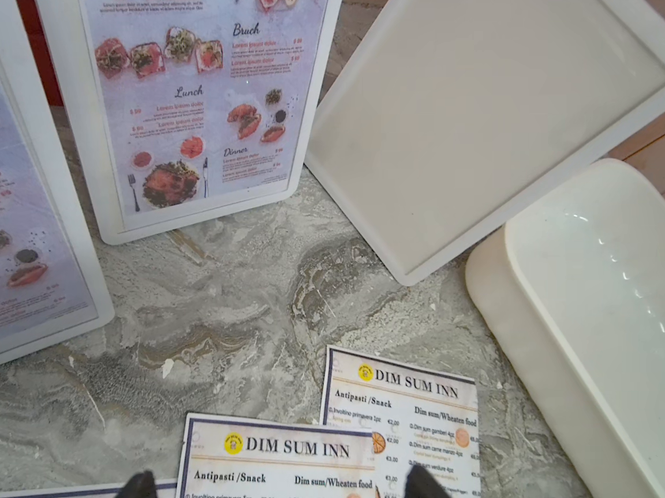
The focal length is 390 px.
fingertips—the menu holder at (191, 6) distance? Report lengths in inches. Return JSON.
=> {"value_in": 8.2}
